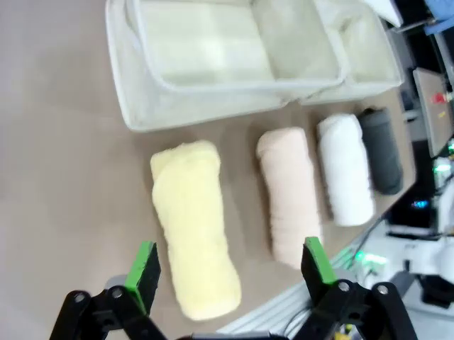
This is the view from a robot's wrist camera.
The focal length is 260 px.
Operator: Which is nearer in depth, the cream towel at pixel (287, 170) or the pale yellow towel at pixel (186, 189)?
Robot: The pale yellow towel
